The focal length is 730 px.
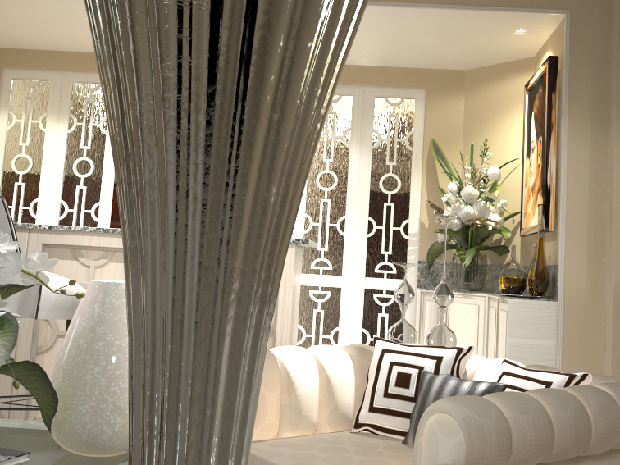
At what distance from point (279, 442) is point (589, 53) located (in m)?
2.59

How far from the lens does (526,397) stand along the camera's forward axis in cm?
129

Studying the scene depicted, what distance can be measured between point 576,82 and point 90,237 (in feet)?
7.72

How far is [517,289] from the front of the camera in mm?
3498

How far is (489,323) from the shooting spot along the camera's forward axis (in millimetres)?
3922

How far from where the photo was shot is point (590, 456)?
4.68ft

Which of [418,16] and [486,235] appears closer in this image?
[418,16]

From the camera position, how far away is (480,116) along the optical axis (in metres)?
4.43

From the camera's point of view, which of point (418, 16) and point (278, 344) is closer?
point (278, 344)

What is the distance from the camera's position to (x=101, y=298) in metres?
1.67

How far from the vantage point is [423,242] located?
14.8 feet

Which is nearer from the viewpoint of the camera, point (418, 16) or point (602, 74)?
point (602, 74)

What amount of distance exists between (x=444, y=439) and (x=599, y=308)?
244 centimetres

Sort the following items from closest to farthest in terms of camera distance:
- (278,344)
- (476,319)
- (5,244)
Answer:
1. (5,244)
2. (278,344)
3. (476,319)

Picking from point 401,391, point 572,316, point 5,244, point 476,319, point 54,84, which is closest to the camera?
point 5,244

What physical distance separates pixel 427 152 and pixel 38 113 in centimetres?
253

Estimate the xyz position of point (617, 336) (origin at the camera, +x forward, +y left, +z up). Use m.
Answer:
(3.28, -1.40, -0.48)

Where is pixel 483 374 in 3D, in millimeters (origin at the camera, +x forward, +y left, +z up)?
(1806, -431, -352)

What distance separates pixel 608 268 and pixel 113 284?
2492 millimetres

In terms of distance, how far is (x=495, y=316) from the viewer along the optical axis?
376 cm

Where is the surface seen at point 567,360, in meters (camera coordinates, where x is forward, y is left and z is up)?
(3.35, -1.20, -0.59)

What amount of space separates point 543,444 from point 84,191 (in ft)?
13.0

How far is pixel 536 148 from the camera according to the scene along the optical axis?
3.76m
